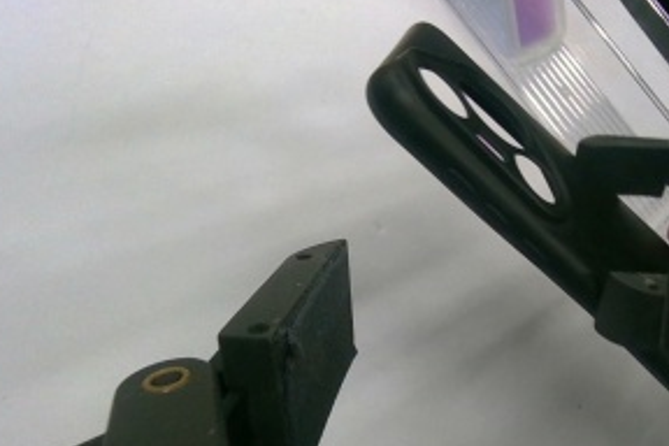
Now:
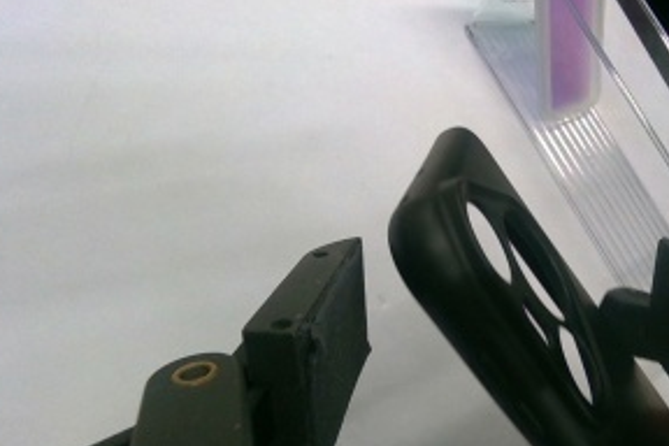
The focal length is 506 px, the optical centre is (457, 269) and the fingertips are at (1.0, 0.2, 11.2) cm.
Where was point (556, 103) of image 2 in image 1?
[524, 40]
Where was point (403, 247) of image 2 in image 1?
[377, 101]
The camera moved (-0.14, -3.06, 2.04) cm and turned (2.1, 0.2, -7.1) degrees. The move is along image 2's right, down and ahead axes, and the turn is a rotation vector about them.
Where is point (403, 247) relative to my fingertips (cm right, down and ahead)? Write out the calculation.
Same point in image 1: (377, 101)
Lens distortion: small
Corrected for the turn = (377, 101) rotated by (-2.1, -0.2, 7.1) degrees = (396, 113)
Disparity in y = 113 - 247 = -134 px
Pixels from centre = 113 - 269 = -156 px
Depth = (focal length * move down - pixels from centre * move ahead) / disparity = (506 * (-3.06) - (-156) * 2.04) / (-134) = (-1548.36 - (-318.24)) / (-134) = -1230.12 / (-134) = 9.2 cm
Right of the camera = (x - centre x) * depth / focal length = (403 - 457) * 9.2 / 506 = -1.0 cm
Down from the camera = (y - centre y) * depth / focal length = (247 - 269) * 9.2 / 506 = -0.4 cm
From the fingertips = (right, down, depth) - fingertips = (-1.0, -0.4, 9.2) - (1.0, 0.2, 11.2) = (-2.0, -0.6, -2.0) cm
Between the fingers? maybe
